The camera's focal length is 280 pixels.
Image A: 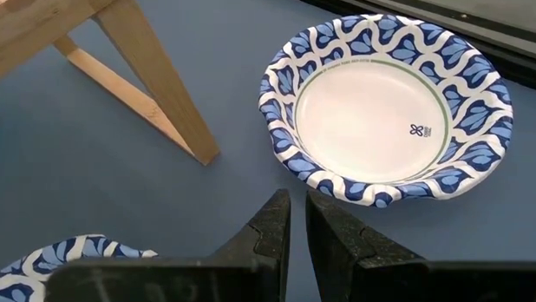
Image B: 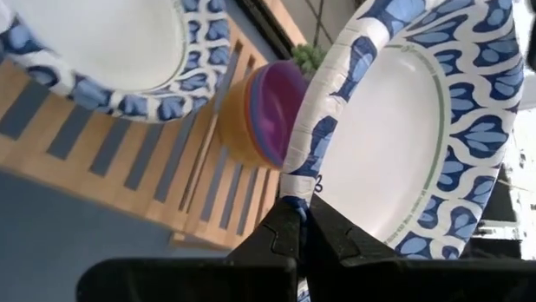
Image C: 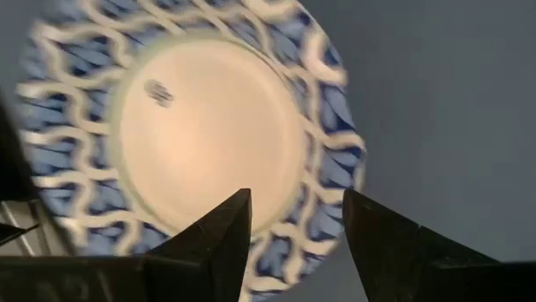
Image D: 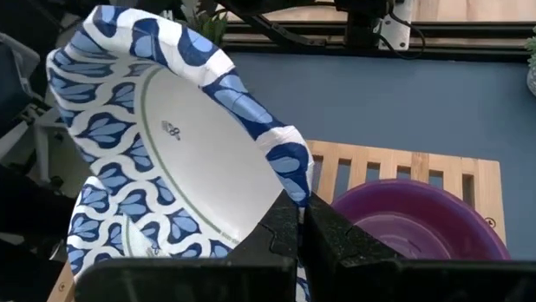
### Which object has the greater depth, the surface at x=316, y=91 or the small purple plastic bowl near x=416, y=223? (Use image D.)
The surface at x=316, y=91.

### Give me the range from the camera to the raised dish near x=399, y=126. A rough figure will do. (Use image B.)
16 centimetres.

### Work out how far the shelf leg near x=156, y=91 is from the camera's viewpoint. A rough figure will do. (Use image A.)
17 centimetres.

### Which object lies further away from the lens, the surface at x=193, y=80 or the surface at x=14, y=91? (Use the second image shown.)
The surface at x=193, y=80.

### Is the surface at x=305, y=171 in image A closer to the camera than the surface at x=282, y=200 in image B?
No.

